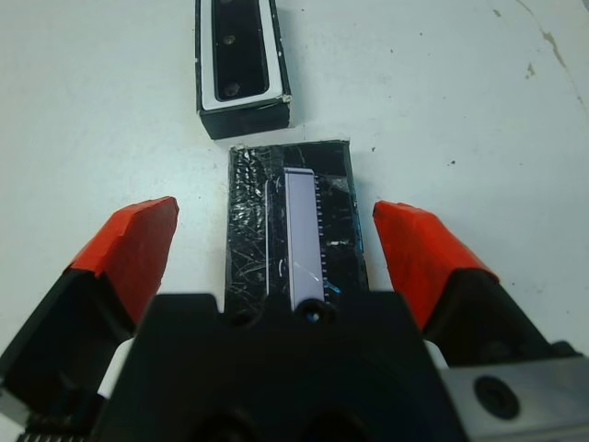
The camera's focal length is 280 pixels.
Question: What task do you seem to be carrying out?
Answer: I seem to be lining up my gripper to pick up a dark box-like object from a pale surface.

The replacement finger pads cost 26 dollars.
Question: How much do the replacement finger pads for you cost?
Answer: The replacement finger pads cost 26 dollars.

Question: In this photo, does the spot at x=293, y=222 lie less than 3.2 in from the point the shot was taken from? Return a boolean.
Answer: false

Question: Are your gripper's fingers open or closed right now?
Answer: Open

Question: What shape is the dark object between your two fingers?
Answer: It looks like a rectangular block.

